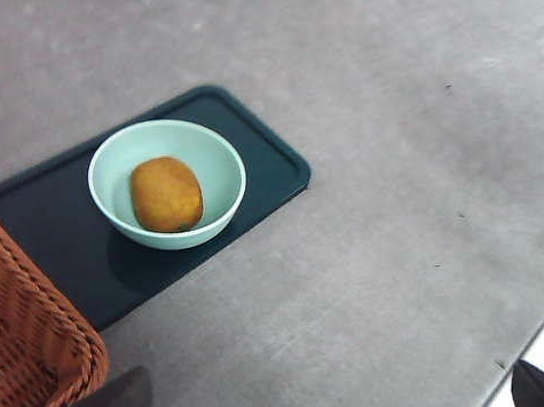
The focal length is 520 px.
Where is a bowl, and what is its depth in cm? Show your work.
Position in the image: (202, 149)
Edges: (118, 132), (219, 232)
Size in the image = √((219 − 118)² + (232 − 132)²) = 142 px
Actual size ≈ 12.2 cm
Distance = focal length × actual size ÷ size in the image = 520 × 12.2 ÷ 142 = 44.7 cm
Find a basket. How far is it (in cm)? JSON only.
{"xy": [31, 354], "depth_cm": 37.3}
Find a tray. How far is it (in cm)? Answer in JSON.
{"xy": [108, 274], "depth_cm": 42.8}
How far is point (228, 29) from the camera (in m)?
0.624
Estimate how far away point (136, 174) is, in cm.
43.6
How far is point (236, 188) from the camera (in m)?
0.447
